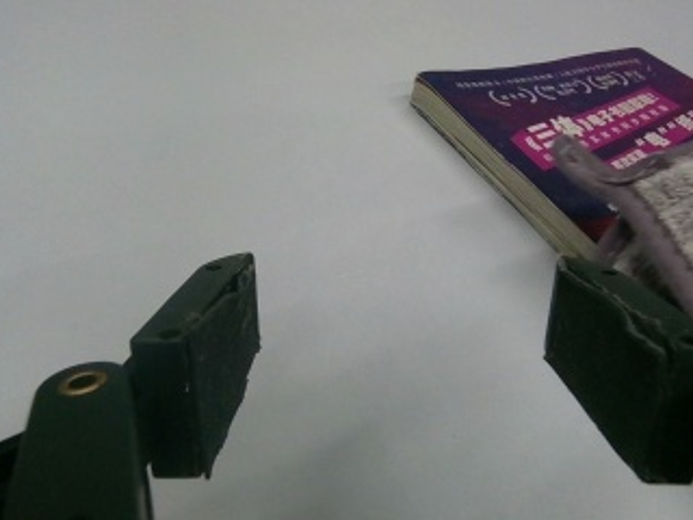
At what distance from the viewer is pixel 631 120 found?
246 mm

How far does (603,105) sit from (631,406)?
0.760ft

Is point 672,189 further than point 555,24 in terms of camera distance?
No

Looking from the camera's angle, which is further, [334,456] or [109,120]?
[109,120]

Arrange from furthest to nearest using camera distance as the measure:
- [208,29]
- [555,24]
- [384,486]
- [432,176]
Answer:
[555,24]
[208,29]
[432,176]
[384,486]

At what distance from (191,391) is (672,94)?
31.6 cm

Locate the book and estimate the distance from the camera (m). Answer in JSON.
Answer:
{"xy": [592, 120], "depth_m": 0.241}

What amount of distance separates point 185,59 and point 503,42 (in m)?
0.204

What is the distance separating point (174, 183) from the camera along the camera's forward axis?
19.4 cm

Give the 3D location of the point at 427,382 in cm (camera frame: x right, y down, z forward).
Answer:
(2.5, 3.8, 14.6)

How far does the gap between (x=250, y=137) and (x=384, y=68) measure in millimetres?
102

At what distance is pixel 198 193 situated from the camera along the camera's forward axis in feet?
0.626

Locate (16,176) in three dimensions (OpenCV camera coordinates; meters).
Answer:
(-0.131, -0.033, 0.188)

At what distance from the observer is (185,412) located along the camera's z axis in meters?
0.070

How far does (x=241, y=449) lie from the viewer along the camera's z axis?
0.128 m

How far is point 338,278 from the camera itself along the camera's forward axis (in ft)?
0.555

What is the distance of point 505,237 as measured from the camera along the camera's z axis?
19.1 cm

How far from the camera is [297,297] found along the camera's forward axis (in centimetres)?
16.2
